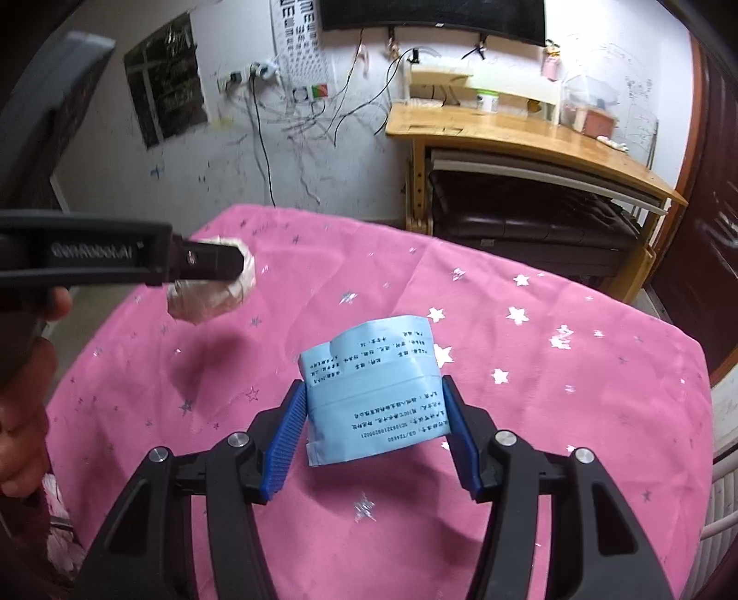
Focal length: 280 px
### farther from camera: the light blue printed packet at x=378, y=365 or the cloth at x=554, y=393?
The cloth.

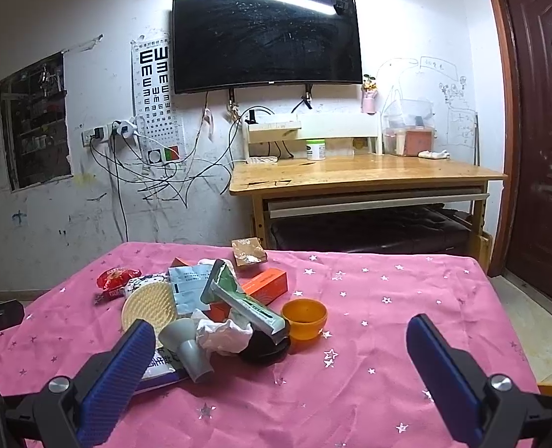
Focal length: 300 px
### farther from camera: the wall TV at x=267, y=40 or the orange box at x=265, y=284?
The wall TV.

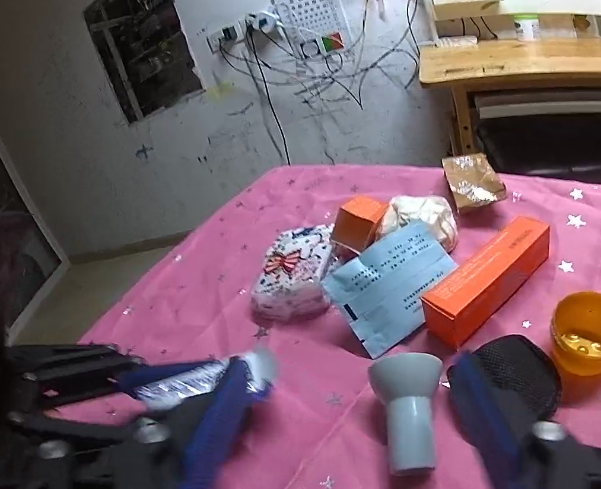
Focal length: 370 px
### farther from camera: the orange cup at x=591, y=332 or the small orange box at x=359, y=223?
The small orange box.

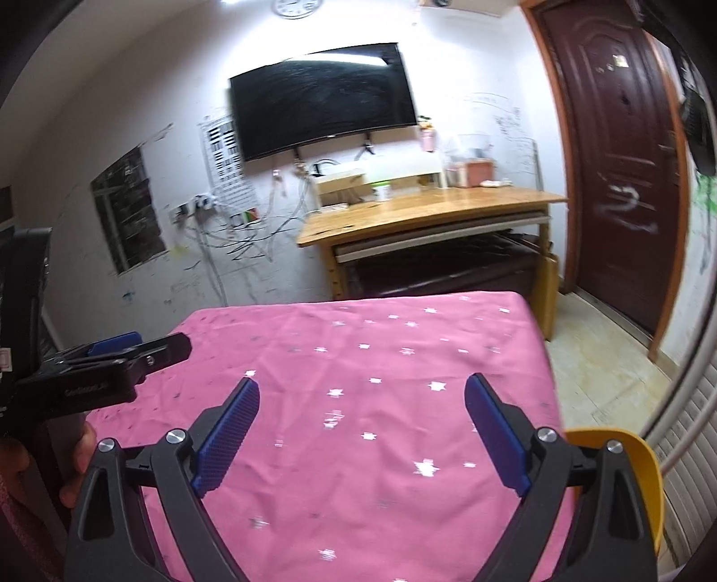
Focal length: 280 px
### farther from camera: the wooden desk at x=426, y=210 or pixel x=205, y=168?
Pixel x=205, y=168.

